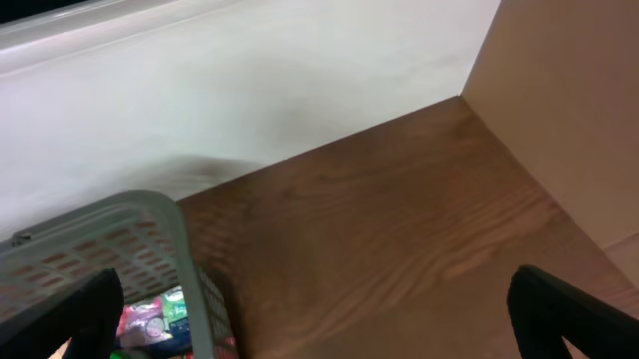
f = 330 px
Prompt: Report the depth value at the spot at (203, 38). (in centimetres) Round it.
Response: 42

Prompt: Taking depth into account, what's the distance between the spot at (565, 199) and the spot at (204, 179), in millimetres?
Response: 684

